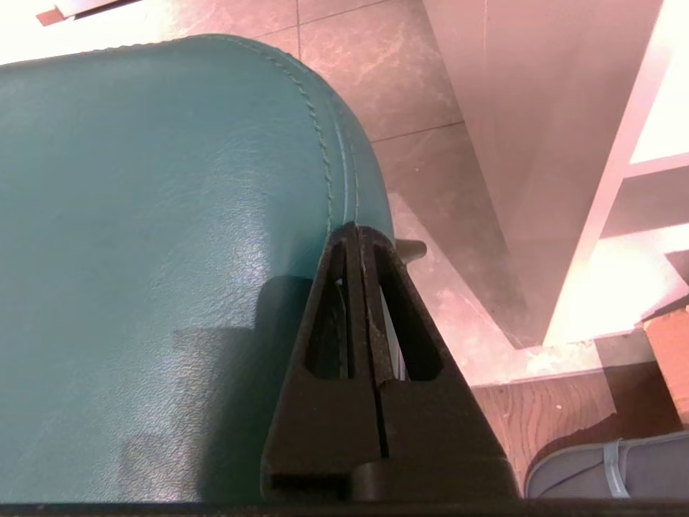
The camera's distance to pixel (425, 28) is greater than its distance to the grey slipper at (647, 469) by 28 inches.
Pixel (630, 34) lies at a distance from the grey slipper at (647, 469) of about 18 inches.
The distance from the camera to pixel (499, 253) is 34 inches.
distance from pixel (425, 28) to pixel (542, 82) is roughly 33 inches
Along the camera's viewing axis, pixel (380, 22) is 52 inches out.
Between pixel (599, 481) and pixel (641, 396), the distance is 7 inches.
Pixel (542, 82) sits 21 inches from the camera.
The range from the camera to pixel (641, 396) is 27 inches.
